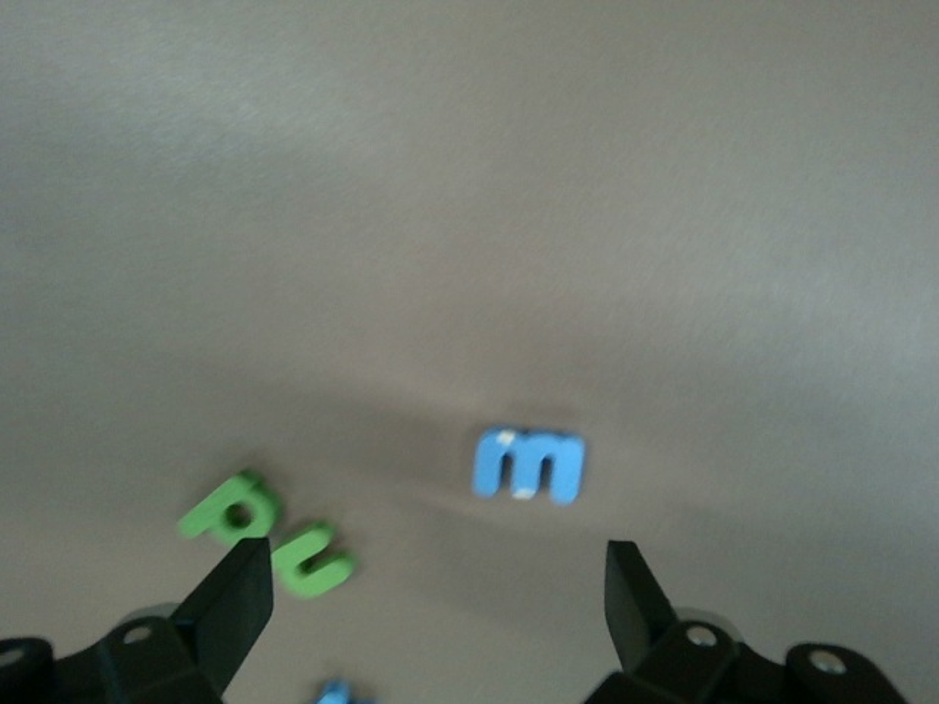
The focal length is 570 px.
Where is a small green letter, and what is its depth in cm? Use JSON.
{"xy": [304, 575], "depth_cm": 20.8}
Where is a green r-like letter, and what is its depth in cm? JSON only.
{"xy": [242, 509], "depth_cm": 21.1}
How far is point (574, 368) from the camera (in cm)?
19.8
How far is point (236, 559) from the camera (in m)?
0.135
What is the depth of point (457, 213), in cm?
18.8
